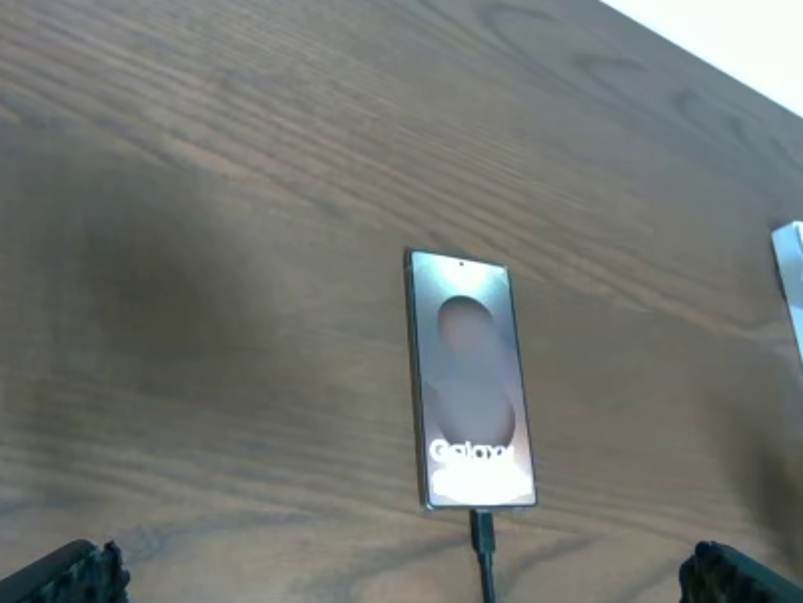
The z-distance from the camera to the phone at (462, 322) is forty-one centimetres.
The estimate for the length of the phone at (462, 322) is sixteen centimetres.
